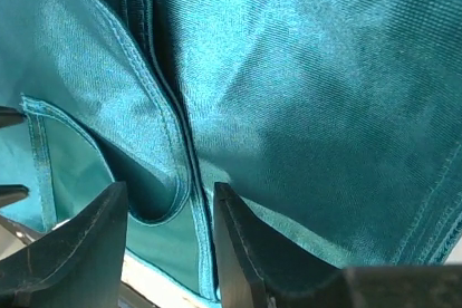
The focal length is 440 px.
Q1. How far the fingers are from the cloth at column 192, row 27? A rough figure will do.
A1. Approx. 62 mm

